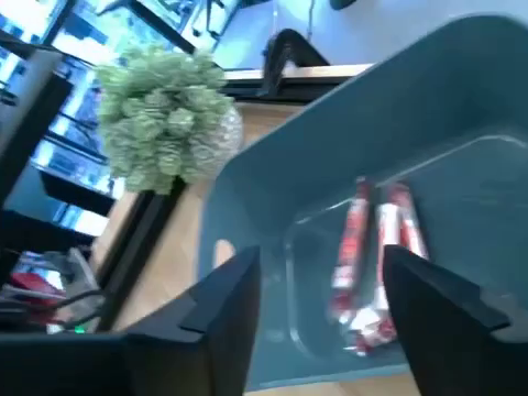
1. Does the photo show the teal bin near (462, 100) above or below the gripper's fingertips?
Above.
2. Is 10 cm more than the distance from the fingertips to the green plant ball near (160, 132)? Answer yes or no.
no
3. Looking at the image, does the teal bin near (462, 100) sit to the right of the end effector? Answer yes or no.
yes
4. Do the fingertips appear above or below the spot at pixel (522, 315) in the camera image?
Above.
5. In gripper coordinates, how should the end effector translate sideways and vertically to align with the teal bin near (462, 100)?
Right by 0.085 m, up by 0.037 m.
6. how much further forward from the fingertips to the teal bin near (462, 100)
0.111 m.
